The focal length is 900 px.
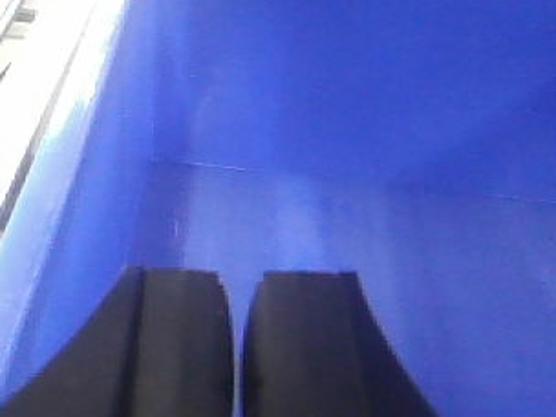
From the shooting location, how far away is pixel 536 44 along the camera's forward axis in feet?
1.908

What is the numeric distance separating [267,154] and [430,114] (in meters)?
0.113

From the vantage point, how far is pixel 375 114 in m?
0.610

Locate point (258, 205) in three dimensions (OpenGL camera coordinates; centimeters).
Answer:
(-1.3, 0.2, -61.1)

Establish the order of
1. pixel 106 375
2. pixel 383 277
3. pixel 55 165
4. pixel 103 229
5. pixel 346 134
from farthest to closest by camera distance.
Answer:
pixel 346 134
pixel 383 277
pixel 103 229
pixel 55 165
pixel 106 375

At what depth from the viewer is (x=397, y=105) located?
0.605 m

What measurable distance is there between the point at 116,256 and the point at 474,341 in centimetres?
21.3

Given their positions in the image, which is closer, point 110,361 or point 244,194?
point 110,361

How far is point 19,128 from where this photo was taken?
60.1 cm

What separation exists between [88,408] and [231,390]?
1.6 cm

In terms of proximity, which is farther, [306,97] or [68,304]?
[306,97]

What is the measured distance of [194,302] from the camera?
108 mm

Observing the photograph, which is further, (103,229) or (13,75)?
(13,75)

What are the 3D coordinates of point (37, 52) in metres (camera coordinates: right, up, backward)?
(-0.187, 0.121, -0.686)

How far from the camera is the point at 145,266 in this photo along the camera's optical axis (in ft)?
1.802

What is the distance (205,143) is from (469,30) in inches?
7.46

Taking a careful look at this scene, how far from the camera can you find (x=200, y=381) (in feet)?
0.312

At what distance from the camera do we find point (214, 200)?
0.609 metres

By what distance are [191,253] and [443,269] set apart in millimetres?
160

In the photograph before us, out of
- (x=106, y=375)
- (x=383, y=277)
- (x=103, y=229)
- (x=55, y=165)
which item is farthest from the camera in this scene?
(x=383, y=277)

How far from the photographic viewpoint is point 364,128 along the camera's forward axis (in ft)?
2.021

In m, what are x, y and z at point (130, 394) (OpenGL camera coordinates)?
(-0.015, -0.018, -0.092)

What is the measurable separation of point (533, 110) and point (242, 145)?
7.63 inches
